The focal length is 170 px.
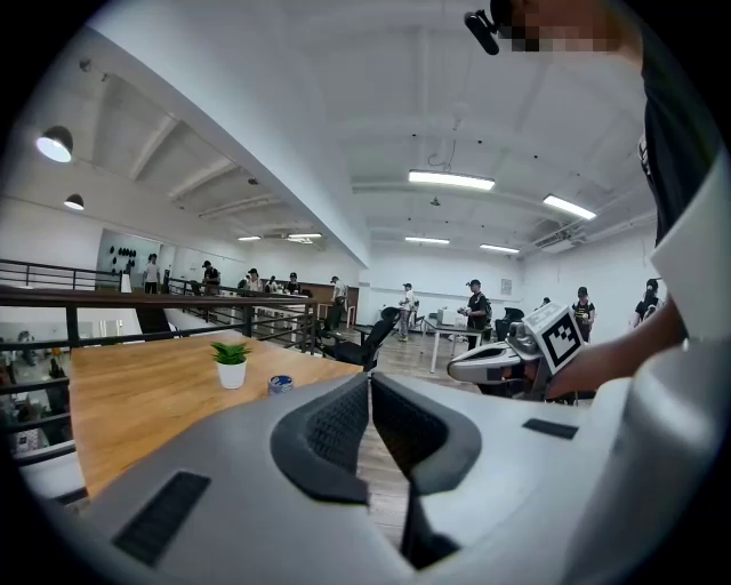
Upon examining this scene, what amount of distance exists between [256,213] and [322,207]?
389.0cm

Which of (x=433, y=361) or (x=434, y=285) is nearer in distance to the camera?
(x=433, y=361)

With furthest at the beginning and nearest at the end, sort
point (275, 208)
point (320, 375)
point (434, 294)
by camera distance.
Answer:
point (434, 294), point (275, 208), point (320, 375)

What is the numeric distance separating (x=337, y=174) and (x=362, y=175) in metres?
0.712

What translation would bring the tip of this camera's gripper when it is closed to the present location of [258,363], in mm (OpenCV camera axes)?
(-509, 286, 576)

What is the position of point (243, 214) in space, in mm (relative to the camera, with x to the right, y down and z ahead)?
(-4054, -2538, 4692)

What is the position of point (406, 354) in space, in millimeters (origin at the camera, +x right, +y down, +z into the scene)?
(839, 1366, 3498)

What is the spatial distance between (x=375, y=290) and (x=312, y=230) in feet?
10.094

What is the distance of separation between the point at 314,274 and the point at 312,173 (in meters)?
4.278

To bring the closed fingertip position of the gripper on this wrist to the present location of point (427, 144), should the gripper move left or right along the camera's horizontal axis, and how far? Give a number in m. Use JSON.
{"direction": "right", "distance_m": 0.969}

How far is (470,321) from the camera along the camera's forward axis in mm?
3095

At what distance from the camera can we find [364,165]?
9.310 feet

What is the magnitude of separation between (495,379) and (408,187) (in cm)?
378.4

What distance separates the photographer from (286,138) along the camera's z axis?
4.377 feet

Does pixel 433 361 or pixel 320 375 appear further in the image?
pixel 433 361

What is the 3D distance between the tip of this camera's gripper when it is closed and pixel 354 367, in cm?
82.2

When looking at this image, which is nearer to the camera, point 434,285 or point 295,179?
point 295,179

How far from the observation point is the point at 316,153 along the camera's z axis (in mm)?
1943

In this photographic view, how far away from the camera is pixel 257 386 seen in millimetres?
512

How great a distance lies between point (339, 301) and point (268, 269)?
4429 mm

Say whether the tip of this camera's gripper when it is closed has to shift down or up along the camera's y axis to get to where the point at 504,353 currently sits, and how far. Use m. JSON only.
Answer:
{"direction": "down", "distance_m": 0.039}

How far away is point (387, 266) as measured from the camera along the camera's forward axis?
5.859m

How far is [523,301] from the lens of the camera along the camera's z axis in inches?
197.91

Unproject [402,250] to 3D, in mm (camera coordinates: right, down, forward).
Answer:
(1243, -1397, 5804)

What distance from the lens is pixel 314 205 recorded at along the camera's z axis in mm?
2137

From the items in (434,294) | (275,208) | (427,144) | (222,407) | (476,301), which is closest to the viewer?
(222,407)

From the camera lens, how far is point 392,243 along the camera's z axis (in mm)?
5868
